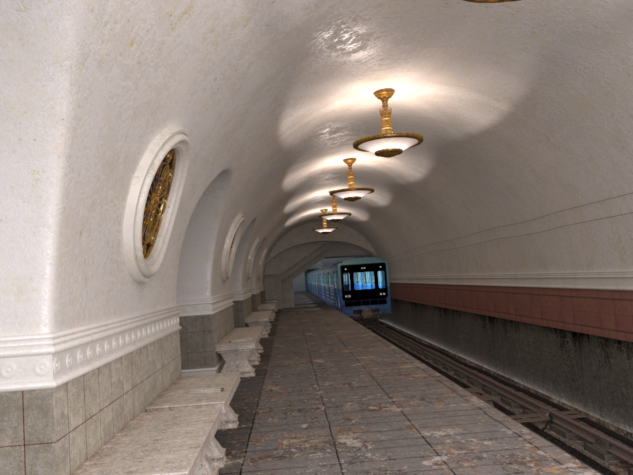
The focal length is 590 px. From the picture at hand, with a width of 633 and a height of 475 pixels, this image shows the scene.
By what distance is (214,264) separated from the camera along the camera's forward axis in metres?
9.11

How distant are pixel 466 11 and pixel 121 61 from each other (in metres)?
4.08

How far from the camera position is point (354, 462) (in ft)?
14.7

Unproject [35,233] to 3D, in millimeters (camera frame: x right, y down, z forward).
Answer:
(-1364, -20, 2889)

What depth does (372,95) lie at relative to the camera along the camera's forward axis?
8.66 metres

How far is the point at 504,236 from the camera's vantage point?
11.7 metres

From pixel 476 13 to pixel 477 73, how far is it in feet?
5.17

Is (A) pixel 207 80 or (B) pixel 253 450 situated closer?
(A) pixel 207 80

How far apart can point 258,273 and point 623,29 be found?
57.8ft

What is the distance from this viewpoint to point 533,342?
11.1 meters

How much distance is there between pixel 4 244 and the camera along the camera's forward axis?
288 cm

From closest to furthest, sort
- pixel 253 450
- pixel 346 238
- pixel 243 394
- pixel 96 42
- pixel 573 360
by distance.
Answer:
pixel 96 42, pixel 253 450, pixel 243 394, pixel 573 360, pixel 346 238

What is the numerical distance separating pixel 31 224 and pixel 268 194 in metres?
9.82

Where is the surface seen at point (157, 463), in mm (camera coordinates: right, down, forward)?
(-830, 1178, 3104)

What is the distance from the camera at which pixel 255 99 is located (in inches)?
244

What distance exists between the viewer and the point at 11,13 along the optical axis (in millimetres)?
2431

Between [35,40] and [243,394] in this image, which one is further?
[243,394]

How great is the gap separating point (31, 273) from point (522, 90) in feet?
21.0

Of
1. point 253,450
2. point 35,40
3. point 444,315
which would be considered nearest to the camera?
point 35,40

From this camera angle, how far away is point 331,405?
257 inches

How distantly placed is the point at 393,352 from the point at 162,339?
5900 mm

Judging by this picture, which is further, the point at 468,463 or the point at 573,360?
the point at 573,360

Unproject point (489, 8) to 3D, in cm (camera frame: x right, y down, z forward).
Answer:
(172, -227, 589)
